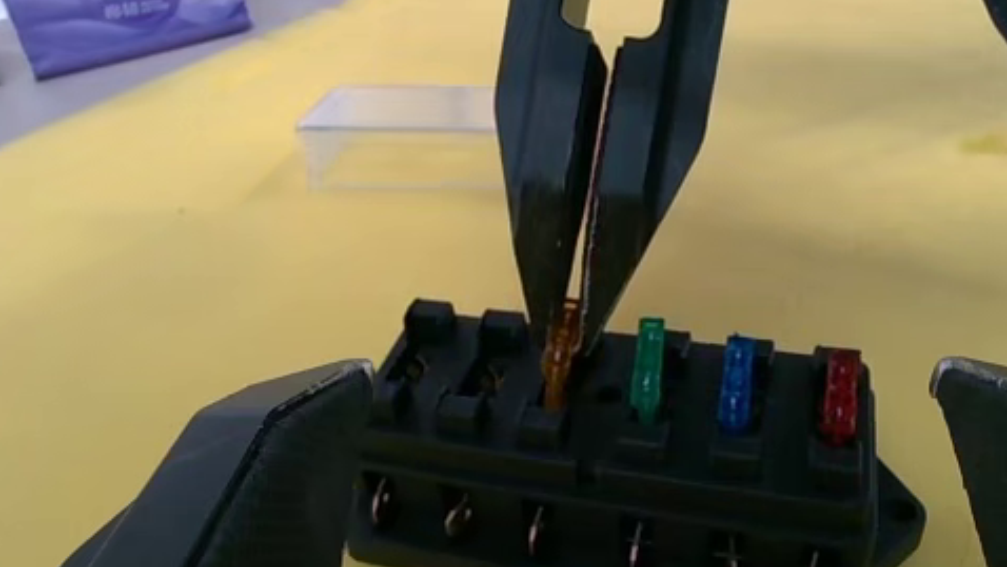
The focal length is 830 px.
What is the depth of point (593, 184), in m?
0.140
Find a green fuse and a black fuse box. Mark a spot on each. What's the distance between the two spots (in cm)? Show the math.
Green fuse: at (647, 374), depth ≈ 14.2 cm
Black fuse box: at (765, 530), depth ≈ 13.3 cm
Gap in the image plane ≈ 3.1 cm
Depth gap = 14.2 - 13.3 = 0.9 cm
Total distance = √(gap in the image plane² + depth gap²) = √(3.1² + 0.9²) = 3.2 cm
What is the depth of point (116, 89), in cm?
42.3
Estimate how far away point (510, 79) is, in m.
0.140
